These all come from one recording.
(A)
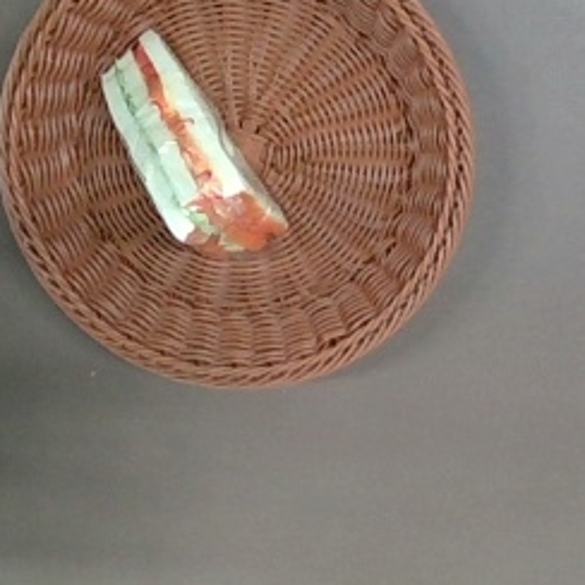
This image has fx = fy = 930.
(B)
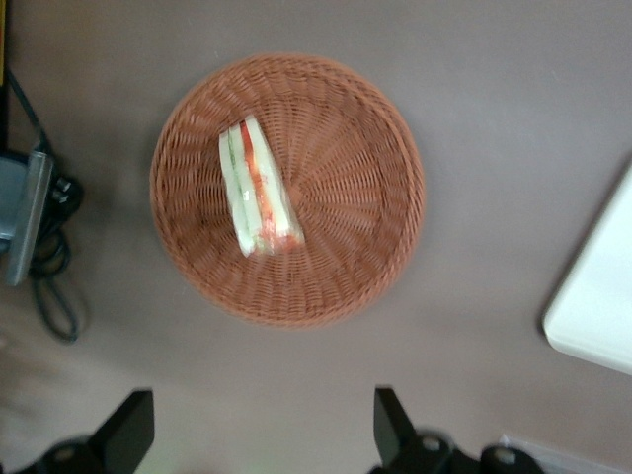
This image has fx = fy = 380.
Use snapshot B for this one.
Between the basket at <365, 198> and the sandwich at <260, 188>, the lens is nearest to the sandwich.
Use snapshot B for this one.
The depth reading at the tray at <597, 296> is 0.478 metres.
